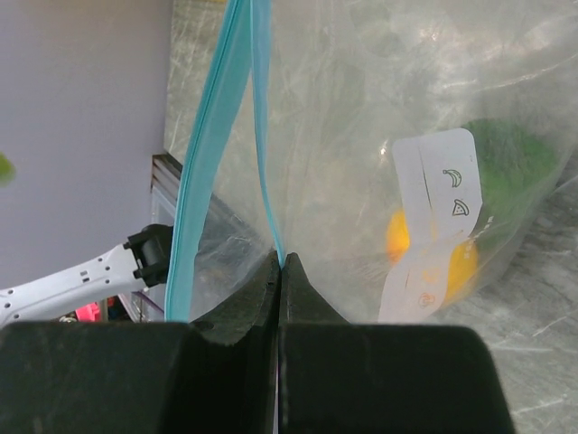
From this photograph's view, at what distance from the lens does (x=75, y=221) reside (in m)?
0.735

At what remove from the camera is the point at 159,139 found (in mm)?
769

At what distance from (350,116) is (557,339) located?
272mm

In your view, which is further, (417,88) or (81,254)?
(81,254)

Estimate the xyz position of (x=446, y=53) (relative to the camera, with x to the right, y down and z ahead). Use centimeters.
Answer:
(12.8, -13.7, 29.9)

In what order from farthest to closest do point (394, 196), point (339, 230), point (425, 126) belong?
point (339, 230) > point (394, 196) > point (425, 126)

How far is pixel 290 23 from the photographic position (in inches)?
16.74

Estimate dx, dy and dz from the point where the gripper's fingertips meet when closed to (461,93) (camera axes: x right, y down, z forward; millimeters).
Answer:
(144, -120, 146)

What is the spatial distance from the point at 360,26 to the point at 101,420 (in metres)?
0.394

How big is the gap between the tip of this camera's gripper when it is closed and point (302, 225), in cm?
31.6

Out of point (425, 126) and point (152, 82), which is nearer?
point (425, 126)

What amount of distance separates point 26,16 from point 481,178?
0.671m

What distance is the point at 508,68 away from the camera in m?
0.268

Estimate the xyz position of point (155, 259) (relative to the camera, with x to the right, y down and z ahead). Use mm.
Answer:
(-202, 63, 511)

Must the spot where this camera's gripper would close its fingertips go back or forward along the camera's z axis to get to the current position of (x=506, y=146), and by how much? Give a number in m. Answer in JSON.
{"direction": "forward", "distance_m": 0.128}

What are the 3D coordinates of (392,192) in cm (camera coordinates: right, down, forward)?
(9.8, -2.3, 35.9)

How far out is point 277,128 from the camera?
1.536 ft

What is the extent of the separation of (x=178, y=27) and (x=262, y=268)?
64.5 cm

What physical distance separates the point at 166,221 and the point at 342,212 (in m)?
0.516

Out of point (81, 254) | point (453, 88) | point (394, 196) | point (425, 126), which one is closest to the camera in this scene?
point (453, 88)

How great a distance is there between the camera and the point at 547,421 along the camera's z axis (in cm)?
28.7

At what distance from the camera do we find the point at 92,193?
732 mm

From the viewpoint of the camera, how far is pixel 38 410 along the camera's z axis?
1.16 inches

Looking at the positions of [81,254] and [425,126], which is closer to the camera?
[425,126]

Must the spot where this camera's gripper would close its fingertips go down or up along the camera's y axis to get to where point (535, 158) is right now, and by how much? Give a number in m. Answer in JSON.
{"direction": "up", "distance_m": 0.061}

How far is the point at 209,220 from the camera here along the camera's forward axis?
61.9 centimetres

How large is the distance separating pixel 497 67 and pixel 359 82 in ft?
0.433
